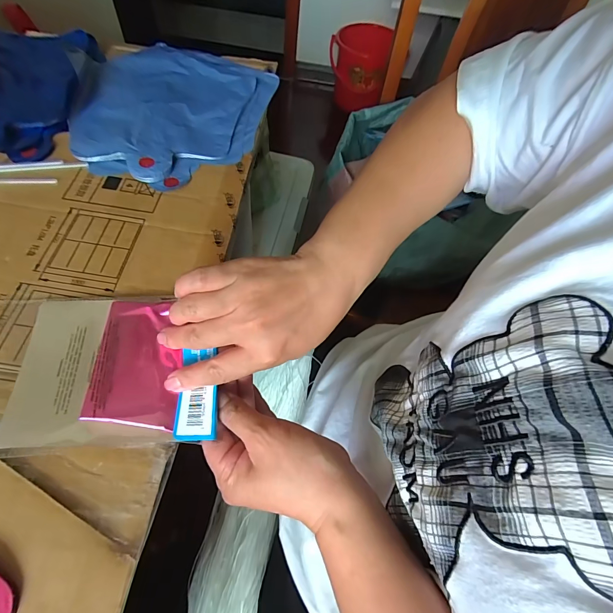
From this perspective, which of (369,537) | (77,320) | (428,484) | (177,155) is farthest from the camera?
(177,155)

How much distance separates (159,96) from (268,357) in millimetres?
388

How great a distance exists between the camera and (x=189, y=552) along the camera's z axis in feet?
2.586

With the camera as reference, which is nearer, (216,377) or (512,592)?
(512,592)

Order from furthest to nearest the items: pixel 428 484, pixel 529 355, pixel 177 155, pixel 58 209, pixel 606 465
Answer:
pixel 177 155
pixel 58 209
pixel 428 484
pixel 529 355
pixel 606 465

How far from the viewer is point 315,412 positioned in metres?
0.372

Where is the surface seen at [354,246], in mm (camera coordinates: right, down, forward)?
(32, -41, 248)

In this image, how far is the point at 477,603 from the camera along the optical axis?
0.142m

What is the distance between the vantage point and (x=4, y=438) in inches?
8.49

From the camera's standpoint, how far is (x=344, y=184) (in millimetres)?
614

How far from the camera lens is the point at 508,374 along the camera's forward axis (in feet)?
0.530

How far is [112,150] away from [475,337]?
0.387 m

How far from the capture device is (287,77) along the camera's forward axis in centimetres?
193.8

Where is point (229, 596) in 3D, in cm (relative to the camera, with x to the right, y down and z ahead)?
(-7.5, 28.0, 32.4)

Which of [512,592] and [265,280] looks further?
[265,280]

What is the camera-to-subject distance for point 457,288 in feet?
2.340

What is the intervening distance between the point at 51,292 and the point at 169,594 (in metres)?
0.757

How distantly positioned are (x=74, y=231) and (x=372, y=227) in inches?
10.71

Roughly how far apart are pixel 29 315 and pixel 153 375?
0.387ft

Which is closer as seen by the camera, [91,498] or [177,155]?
[91,498]

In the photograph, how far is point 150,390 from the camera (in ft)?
0.807

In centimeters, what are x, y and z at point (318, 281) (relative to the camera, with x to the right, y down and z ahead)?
(0.7, -1.7, 23.7)

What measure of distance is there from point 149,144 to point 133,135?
0.070 feet
